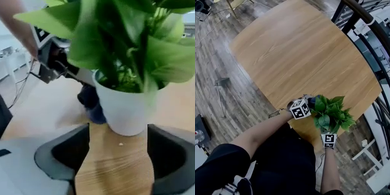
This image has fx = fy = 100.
Which has the larger distance to the camera, the spot at pixel (65, 73) or the spot at pixel (78, 152)? spot at pixel (65, 73)
Which has the larger distance to the camera, the spot at pixel (91, 109) or the spot at pixel (74, 150)? spot at pixel (91, 109)
Which has the larger distance to the camera, the spot at pixel (169, 140) or the spot at pixel (83, 148)? spot at pixel (83, 148)
What is the distance between the camera and the spot at pixel (33, 30) in centimeters? Just the number. 13.6
